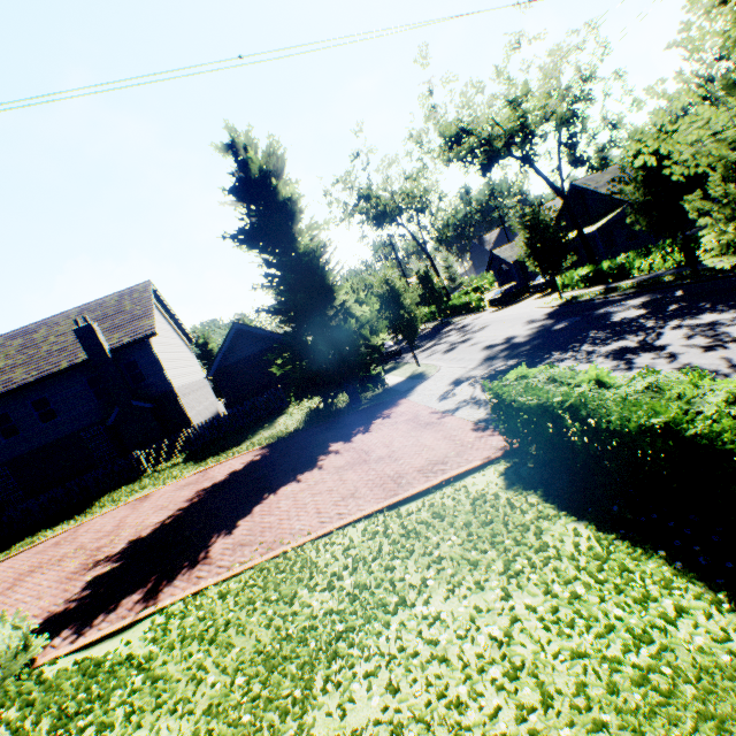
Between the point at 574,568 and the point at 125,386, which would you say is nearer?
the point at 574,568

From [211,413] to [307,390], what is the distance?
1378cm

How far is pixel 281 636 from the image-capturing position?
5.09m

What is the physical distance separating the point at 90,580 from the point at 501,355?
1664 centimetres

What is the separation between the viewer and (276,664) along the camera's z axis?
15.4 feet

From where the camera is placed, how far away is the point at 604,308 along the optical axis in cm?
1789

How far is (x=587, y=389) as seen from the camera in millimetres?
6262

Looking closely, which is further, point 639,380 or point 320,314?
point 320,314

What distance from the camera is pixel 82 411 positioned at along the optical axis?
839 inches

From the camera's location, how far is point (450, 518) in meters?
6.65

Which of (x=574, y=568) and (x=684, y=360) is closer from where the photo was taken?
(x=574, y=568)

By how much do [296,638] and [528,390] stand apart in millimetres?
5885

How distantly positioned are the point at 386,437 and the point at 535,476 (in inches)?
234

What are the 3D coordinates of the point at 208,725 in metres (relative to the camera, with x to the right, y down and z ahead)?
(-1.81, 4.06, 4.18)

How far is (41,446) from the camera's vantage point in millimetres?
20891

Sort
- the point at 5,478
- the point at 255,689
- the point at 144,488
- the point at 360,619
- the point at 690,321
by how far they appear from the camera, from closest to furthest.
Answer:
1. the point at 255,689
2. the point at 360,619
3. the point at 690,321
4. the point at 144,488
5. the point at 5,478

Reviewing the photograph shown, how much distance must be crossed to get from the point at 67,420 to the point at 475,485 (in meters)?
23.7

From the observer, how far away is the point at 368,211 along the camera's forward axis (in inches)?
1745

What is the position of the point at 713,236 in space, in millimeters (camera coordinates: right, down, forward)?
(4321, -1646, 4602)

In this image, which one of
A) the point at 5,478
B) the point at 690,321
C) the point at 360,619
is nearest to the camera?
the point at 360,619

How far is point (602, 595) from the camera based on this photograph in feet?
14.0

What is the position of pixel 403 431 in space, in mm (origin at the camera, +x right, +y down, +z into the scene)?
(1209, 2200, 12688)

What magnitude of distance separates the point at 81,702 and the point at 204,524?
18.3 feet
